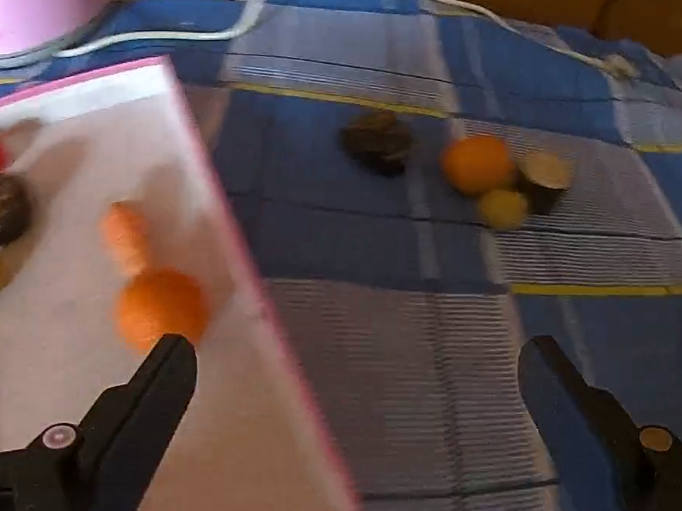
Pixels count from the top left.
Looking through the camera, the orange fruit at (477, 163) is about 27 cm away.
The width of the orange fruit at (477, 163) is 4 cm.
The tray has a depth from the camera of 15 cm.
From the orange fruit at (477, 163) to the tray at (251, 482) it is 21 cm.
